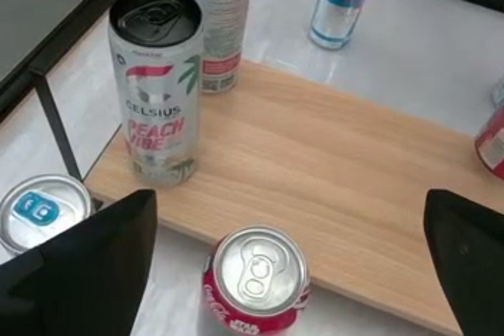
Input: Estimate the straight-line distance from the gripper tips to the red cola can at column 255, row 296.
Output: 166 millimeters.
